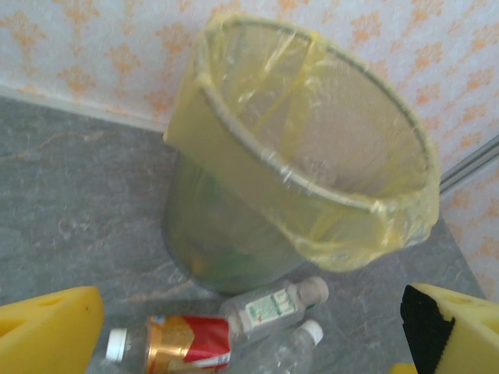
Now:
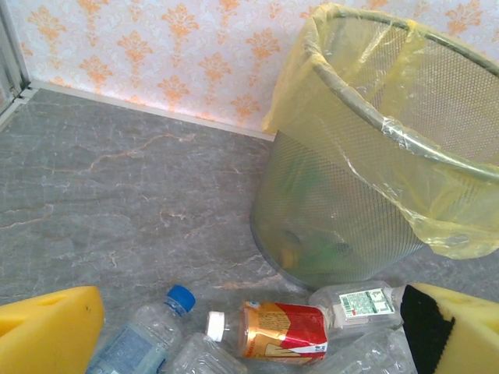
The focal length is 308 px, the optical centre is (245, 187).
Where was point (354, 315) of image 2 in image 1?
[260, 321]
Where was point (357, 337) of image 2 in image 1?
[263, 341]
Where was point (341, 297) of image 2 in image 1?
[247, 306]
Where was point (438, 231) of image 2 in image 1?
[320, 251]
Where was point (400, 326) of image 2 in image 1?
[303, 323]
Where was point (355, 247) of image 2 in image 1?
[256, 259]
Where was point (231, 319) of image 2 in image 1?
[134, 337]
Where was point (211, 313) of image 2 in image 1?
[112, 332]
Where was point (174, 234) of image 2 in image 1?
[75, 247]
